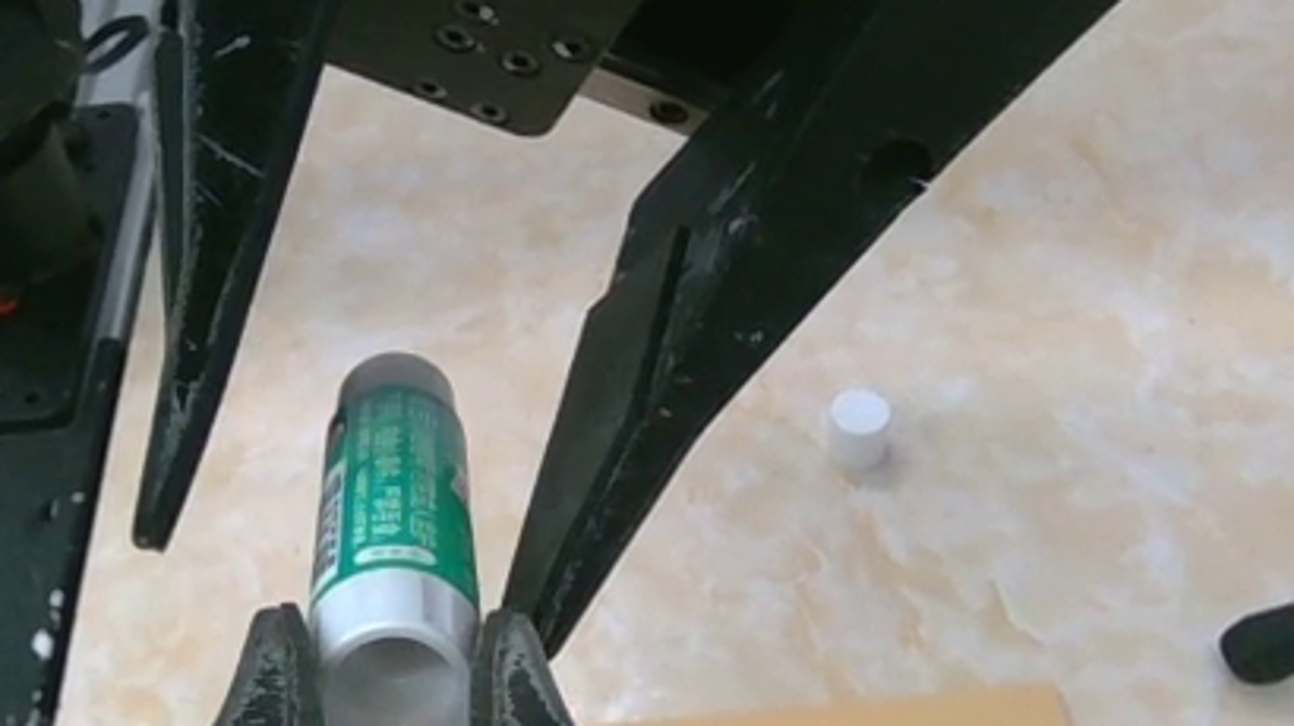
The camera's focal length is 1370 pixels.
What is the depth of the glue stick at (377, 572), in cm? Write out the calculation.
Real span ≈ 1.7 cm
Edges: (314, 572), (474, 572)
Span in pixels = 474 − 314 = 160 px
Distance from the camera = focal length × real span ÷ span in pixels = 1370 × 1.7 ÷ 160 = 14.6 cm
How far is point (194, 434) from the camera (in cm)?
16.7
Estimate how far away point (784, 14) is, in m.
0.182
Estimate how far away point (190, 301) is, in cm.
15.8
